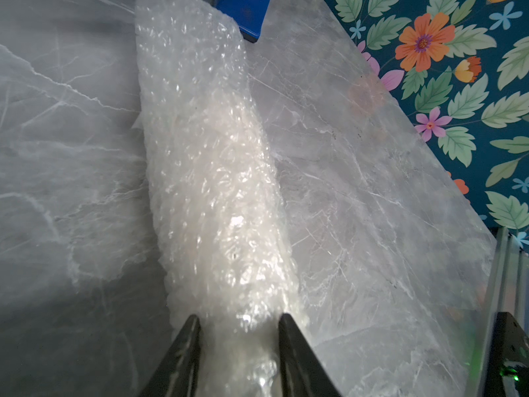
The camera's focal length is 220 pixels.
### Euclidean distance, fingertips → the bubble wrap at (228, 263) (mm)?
28

